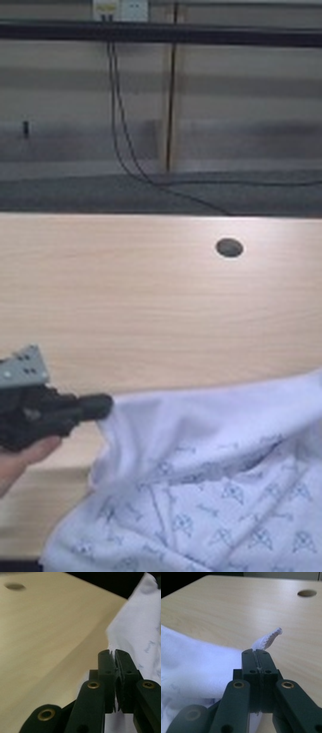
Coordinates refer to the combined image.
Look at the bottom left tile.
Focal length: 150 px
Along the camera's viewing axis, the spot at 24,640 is 0.285 m out.
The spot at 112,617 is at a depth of 0.400 m.
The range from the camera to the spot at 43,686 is 0.223 m.
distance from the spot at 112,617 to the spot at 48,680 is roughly 0.259 m
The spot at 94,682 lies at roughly 0.072 m from the camera.
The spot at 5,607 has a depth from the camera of 0.353 m.
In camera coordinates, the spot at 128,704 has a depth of 0.077 m.
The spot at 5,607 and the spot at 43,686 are 0.231 m apart.
